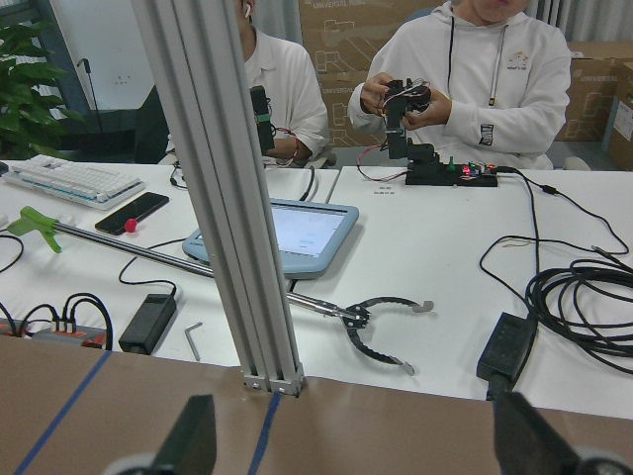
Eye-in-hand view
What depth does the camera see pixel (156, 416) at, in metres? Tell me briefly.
From where the picture was taken, pixel (156, 416) is about 0.517 m away.
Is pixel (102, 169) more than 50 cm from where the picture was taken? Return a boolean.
true
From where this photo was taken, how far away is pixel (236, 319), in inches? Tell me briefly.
Pixel (236, 319) appears at a camera distance of 18.3 in.
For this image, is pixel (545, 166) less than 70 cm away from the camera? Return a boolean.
false
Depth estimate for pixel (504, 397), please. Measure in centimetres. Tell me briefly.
The depth of pixel (504, 397) is 13.7 cm.
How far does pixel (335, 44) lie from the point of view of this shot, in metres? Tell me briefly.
From the viewpoint of this photo, pixel (335, 44) is 2.645 m away.
